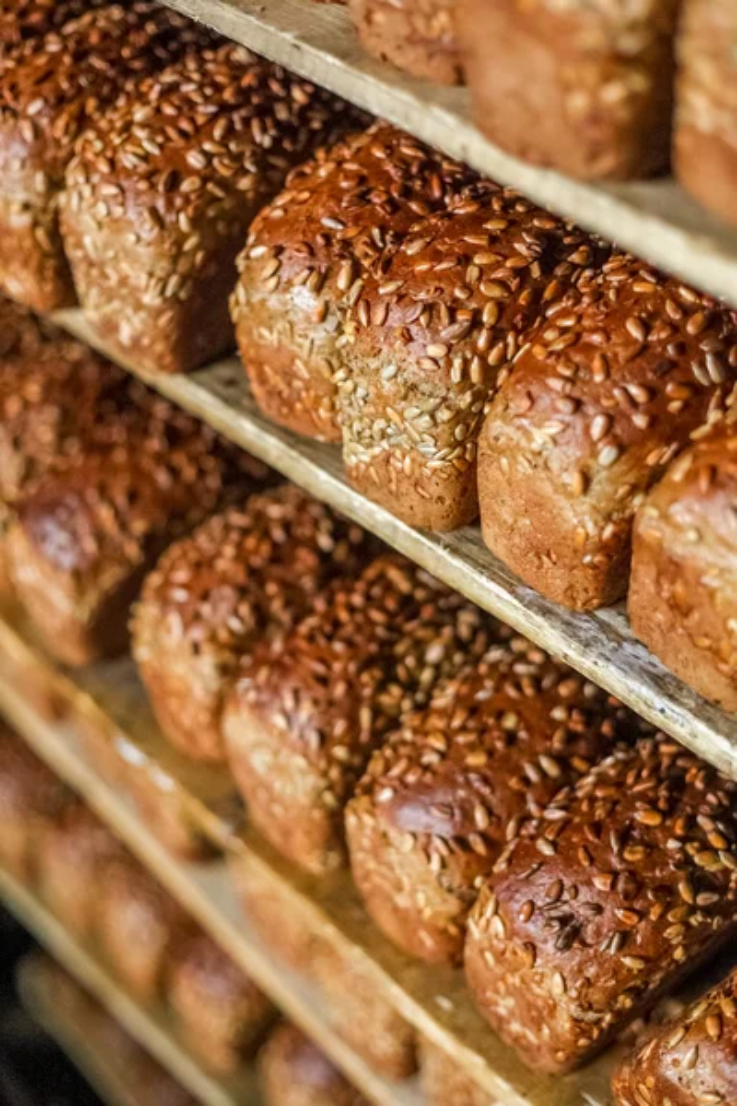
From the viewpoint of this photo, the rustic loaf at pixel [446, 349] is 33.8 in away.
In this image, the depth of the spot at [225, 118] is roughly 38.8 in.
Looking through the camera, the spot at [638, 819] is about 35.3 in away.
The real-world distance between the spot at [638, 819] and the spot at [502, 6] is approximately 14.9 in.
